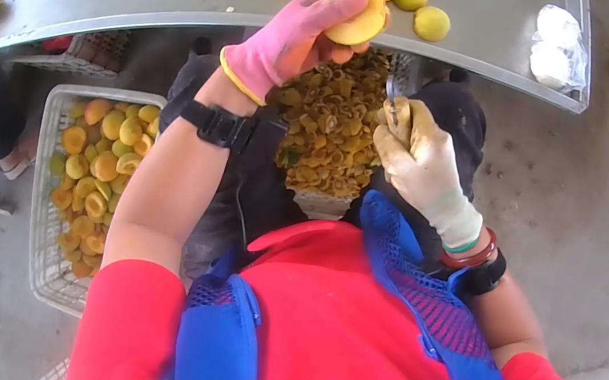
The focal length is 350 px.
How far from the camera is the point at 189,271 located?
0.521 meters

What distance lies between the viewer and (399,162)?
0.322 m

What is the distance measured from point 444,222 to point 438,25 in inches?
13.60

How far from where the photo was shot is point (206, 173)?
339 mm

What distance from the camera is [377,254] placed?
0.391 metres

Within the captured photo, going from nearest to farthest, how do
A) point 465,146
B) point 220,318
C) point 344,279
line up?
point 220,318
point 344,279
point 465,146

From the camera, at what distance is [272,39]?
0.995ft

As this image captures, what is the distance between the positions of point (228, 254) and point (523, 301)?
13.96 inches

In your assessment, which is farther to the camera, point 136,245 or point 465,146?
point 465,146

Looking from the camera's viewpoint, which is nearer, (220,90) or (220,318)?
(220,318)

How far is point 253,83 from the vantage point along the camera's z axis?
331mm

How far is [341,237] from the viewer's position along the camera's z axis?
426 millimetres

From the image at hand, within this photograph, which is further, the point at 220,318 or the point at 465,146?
the point at 465,146

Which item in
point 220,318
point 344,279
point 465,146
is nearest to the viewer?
point 220,318

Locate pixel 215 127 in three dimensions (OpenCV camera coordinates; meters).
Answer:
(-0.085, -0.061, 0.325)

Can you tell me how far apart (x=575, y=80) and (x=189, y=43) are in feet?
3.123

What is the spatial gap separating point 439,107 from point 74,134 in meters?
0.791

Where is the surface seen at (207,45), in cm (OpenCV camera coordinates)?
(-28.8, -42.6, 93.1)

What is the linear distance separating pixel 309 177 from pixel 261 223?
0.361m

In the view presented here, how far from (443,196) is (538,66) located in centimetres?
40.2

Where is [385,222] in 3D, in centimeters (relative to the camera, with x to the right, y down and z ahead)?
(10.1, 4.0, 42.9)

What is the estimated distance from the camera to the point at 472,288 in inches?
13.11

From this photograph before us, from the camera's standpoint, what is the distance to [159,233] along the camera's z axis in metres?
0.316
